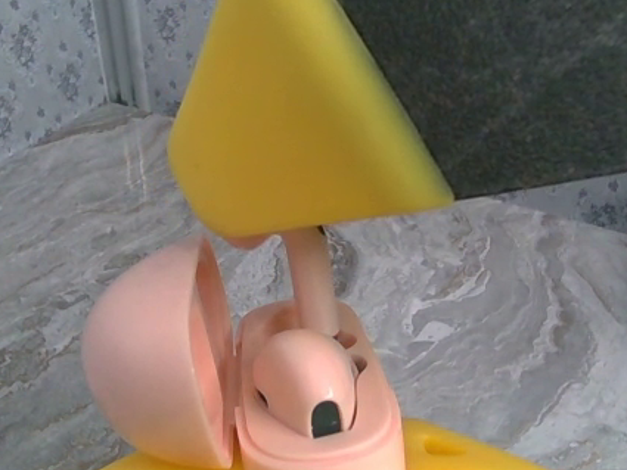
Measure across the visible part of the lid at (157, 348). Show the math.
Actual span ~ 2.5 cm
Edges: (157, 252), (157, 456)
Span in the image = 456 - 252 = 204 px
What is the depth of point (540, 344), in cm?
46.8
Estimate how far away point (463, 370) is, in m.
0.44
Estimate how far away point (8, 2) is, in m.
0.62
